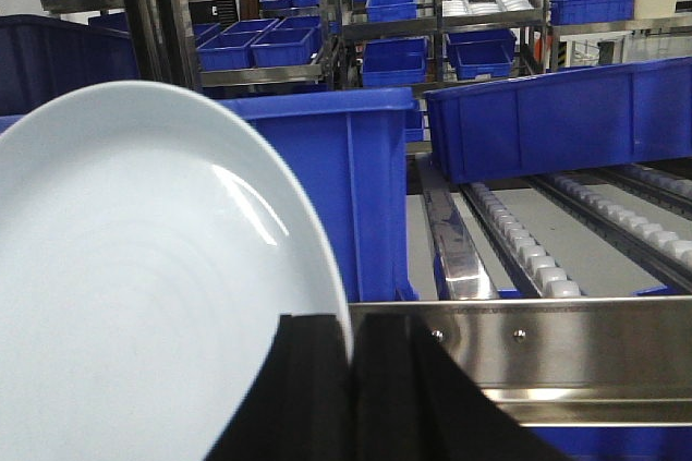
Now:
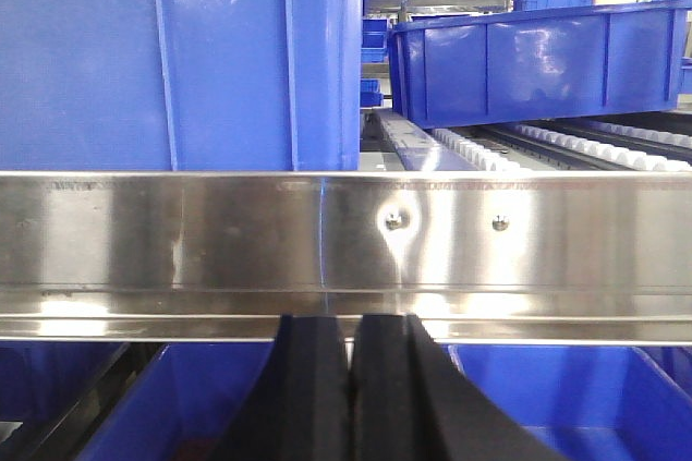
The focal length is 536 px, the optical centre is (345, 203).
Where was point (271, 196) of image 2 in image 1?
hidden
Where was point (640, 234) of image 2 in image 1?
[630, 344]
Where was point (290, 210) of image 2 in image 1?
hidden
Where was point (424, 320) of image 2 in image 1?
hidden
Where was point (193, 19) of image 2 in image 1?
hidden
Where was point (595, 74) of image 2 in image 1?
[622, 127]
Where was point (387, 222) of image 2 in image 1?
hidden
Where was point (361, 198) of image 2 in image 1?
hidden
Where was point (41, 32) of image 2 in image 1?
hidden
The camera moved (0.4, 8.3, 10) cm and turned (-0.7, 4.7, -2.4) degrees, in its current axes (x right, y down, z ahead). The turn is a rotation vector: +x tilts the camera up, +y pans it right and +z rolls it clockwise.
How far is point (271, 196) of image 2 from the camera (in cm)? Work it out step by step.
Match in image 1: hidden, so can't triangulate
Depth by eye ≈ 28.2 cm
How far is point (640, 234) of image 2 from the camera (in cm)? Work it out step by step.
Match in image 1: (630, 344)
Lens distortion: small
Corrected for the turn = (630, 344) rotated by (0.7, -4.7, 2.4) degrees = (569, 342)
Disparity in y = 342 − 234 = 108 px
Pixels from centre = 342 − 203 = 139 px
Depth = (focal length × move down − pixels from centre × move ahead) ÷ disparity = (536 × 8.3 − 139 × 10) ÷ 108 = (4448.8 − 1390) ÷ 108 = 3058.8 ÷ 108 = 28.3 cm
